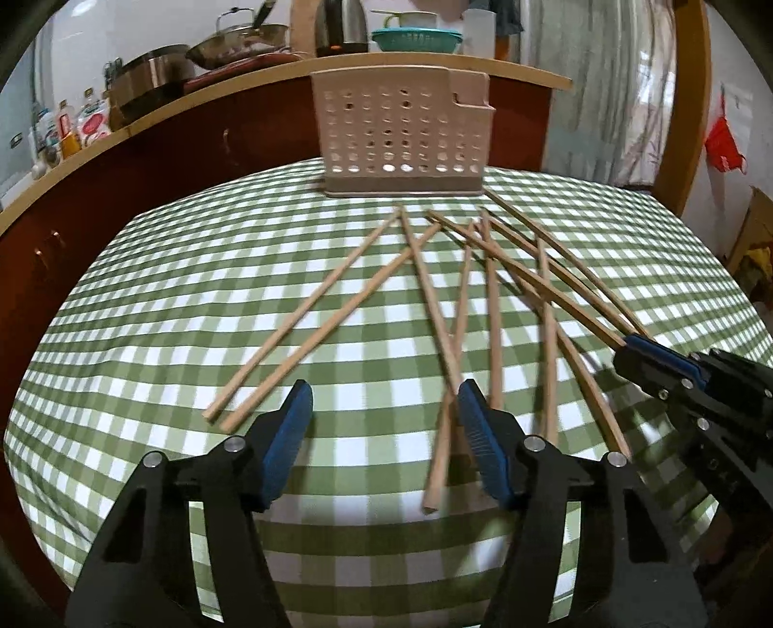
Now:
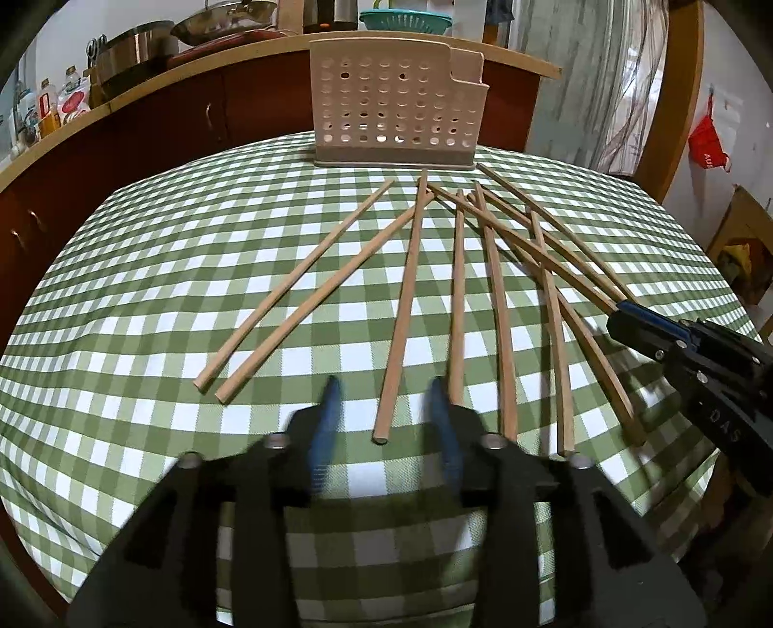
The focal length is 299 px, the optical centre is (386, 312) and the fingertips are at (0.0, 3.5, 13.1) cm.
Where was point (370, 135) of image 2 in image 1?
[378, 165]
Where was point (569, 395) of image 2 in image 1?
[556, 437]
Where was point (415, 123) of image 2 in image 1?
[421, 151]
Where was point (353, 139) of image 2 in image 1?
[361, 170]
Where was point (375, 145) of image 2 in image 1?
[383, 175]
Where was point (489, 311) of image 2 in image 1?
[485, 350]
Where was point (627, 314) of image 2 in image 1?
[633, 349]
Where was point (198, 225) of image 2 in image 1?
[212, 258]
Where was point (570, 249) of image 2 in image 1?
[576, 278]
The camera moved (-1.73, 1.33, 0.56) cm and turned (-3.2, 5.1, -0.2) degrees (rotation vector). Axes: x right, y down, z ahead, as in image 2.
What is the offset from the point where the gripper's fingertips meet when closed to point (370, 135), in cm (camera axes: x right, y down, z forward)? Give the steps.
Match in image 1: (378, 165)
Lens distortion: significant, but it mostly cancels in the depth
Corrected for the turn = (378, 165) rotated by (3.2, -5.1, 0.2) degrees = (351, 143)
Disparity in x = 351 − 370 = -19 px
Pixels from centre = 351 − 386 = -35 px
Depth = (focal length × move right − pixels from centre × move ahead) / disparity = (299 × (-1.73) − (-35) × 0.56) / (-19) = (-517.27 − (-19.6)) / (-19) = -497.67 / (-19) = 26.2 cm
Right of the camera ≈ -1.5 cm
Down from the camera ≈ -17.7 cm
Offset = (right, down, depth) − fingertips = (-1.5, -17.7, 26.2) − (0.0, 3.5, 13.1) = (-1.5, -21.2, 13.1) cm
Between the fingers? no
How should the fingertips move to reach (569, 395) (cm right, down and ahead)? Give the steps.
Match in image 1: (556, 437)
Lens distortion: significant, but it mostly cancels in the depth
Corrected for the turn = (556, 437) rotated by (3.2, -5.1, 0.2) degrees = (519, 413)
Disparity in x = 519 − 569 = -50 px
Pixels from centre = 519 − 386 = 133 px
Depth = (focal length × move right − pixels from centre × move ahead) / disparity = (299 × (-1.73) − 133 × 0.56) / (-50) = (-517.27 − 74.48) / (-50) = -591.75 / (-50) = 11.8 cm
Right of the camera ≈ 8.7 cm
Down from the camera ≈ 4.0 cm
Offset = (right, down, depth) − fingertips = (8.7, 4.0, 11.8) − (0.0, 3.5, 13.1) = (8.7, 0.5, -1.3) cm
Between the fingers? no
